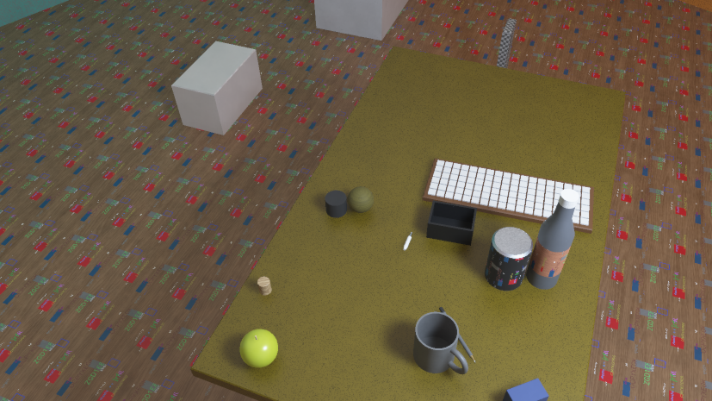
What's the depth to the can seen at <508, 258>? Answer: I'd estimate 106 cm.
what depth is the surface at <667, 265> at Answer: I'd say 205 cm.
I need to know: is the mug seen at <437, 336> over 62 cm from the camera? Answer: Yes.
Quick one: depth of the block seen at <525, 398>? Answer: About 95 cm.
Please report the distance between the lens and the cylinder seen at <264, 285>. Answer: Depth: 112 cm.
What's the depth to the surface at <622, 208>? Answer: About 223 cm.
